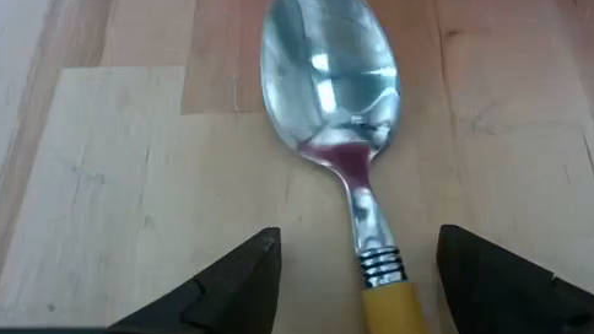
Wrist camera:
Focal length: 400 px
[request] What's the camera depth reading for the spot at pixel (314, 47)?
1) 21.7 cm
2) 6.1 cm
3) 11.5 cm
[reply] 3) 11.5 cm
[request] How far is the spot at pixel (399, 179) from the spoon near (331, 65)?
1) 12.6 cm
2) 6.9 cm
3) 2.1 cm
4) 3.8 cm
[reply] 4) 3.8 cm
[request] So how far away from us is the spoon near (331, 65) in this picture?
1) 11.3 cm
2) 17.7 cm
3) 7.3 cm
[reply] 1) 11.3 cm
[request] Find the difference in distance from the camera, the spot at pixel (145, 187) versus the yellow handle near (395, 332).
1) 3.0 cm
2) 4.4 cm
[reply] 1) 3.0 cm
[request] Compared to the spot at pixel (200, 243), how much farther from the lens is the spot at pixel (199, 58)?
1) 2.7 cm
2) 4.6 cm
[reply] 1) 2.7 cm
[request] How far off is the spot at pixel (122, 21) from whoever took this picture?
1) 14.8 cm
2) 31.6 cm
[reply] 1) 14.8 cm
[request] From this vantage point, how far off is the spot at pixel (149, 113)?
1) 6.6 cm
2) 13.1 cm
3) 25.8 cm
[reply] 2) 13.1 cm
